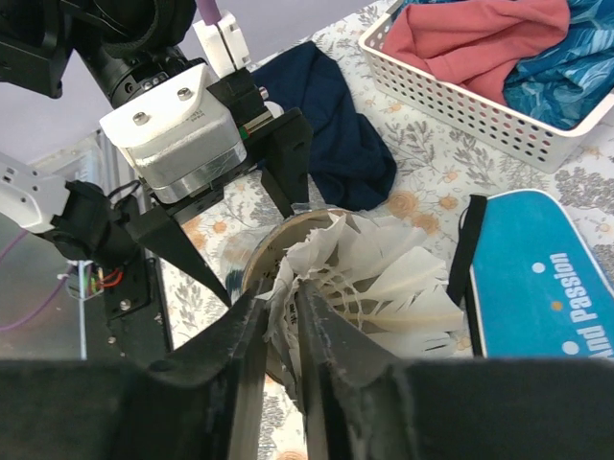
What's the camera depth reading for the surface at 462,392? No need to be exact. 33 mm.
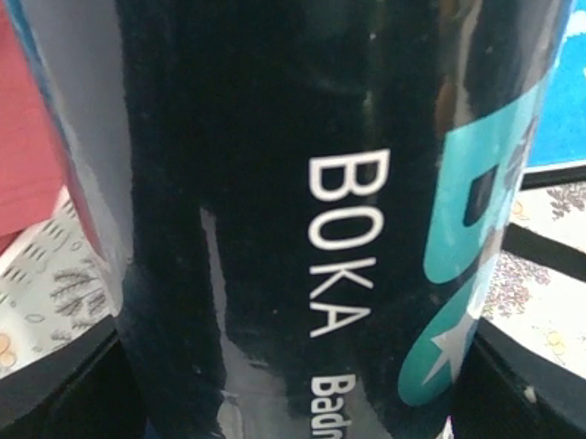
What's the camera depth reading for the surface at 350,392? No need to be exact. 85 mm.
